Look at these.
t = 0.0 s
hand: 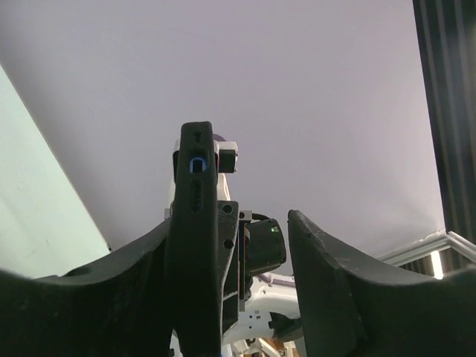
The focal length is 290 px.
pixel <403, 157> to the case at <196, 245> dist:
887 millimeters
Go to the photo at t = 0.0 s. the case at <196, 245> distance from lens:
86 millimeters
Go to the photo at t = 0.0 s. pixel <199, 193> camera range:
99 millimeters
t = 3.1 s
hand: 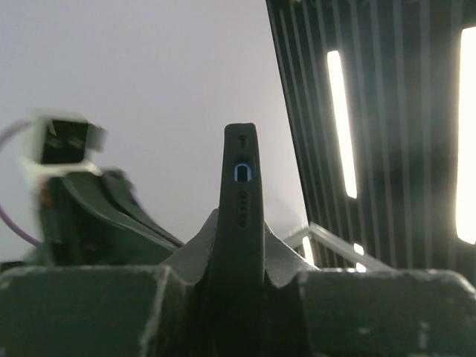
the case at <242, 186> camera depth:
88 millimeters
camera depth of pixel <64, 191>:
217 millimeters
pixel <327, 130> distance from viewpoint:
2480 millimeters
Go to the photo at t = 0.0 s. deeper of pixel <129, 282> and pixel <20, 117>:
Pixel <20, 117>
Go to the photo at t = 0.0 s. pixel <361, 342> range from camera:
64 millimeters
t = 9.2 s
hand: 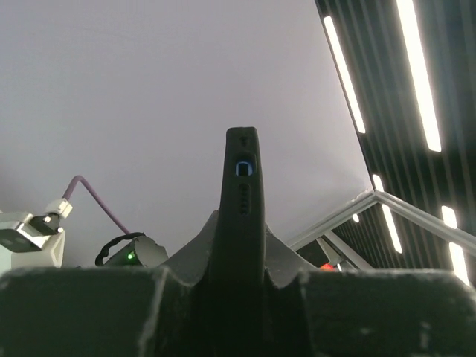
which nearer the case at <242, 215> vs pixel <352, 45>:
The case at <242, 215>
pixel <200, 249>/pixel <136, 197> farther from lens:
Pixel <136, 197>
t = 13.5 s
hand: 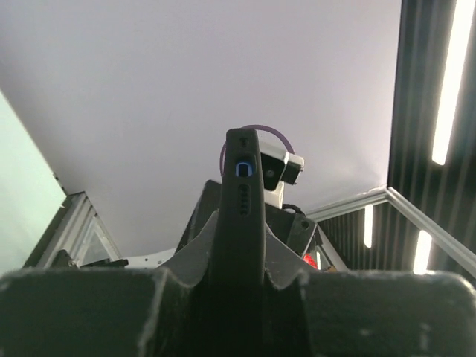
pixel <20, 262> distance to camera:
508 millimeters
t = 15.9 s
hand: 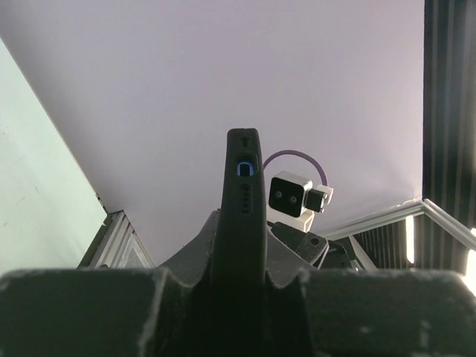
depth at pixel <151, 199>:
859 millimeters
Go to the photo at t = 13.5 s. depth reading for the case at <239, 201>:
88 millimeters
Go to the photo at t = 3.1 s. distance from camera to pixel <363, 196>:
2390 millimeters
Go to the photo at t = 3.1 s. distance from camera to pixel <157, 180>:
797 millimeters
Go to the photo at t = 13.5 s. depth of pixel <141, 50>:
662 millimeters
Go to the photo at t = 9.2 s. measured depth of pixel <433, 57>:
1852 millimeters
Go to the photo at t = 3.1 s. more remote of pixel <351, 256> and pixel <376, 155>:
Pixel <376, 155>
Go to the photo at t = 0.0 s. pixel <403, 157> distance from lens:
827 millimeters
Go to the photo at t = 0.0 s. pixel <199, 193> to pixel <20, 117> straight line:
680 millimeters
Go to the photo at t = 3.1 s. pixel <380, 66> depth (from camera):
1822 millimeters
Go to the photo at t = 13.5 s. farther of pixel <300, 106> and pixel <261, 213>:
Pixel <300, 106>
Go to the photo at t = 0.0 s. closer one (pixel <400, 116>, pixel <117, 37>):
Pixel <117, 37>
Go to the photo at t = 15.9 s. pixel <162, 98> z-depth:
738 millimeters
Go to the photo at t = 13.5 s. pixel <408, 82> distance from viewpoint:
2366 millimeters
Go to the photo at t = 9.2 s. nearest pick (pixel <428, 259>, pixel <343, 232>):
Pixel <428, 259>
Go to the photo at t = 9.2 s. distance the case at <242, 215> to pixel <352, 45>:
2880 millimeters
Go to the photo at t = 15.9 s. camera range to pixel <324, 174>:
889 millimeters
